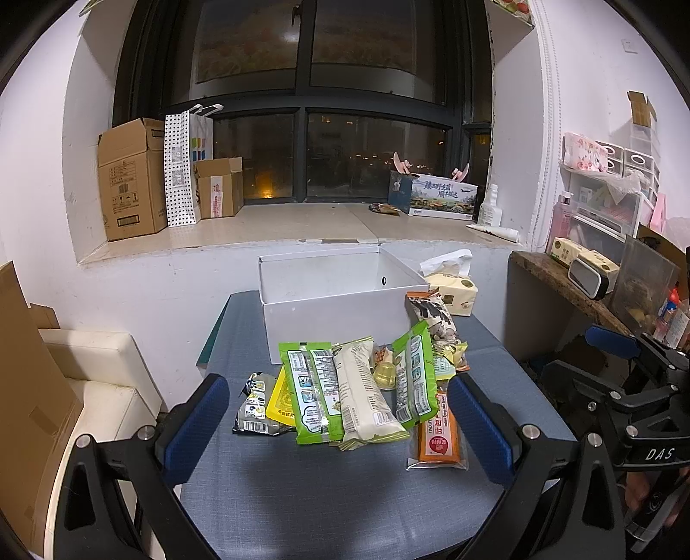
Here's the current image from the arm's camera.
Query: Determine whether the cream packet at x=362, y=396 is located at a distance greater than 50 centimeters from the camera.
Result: no
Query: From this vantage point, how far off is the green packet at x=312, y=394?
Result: 31.9 centimeters
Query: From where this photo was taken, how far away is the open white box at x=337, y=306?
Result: 41.0 centimeters
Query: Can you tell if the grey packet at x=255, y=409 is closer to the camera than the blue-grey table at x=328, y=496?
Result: no
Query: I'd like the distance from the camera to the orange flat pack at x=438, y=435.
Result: 30.2 centimeters
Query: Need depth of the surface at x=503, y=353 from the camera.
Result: 46.7 centimeters
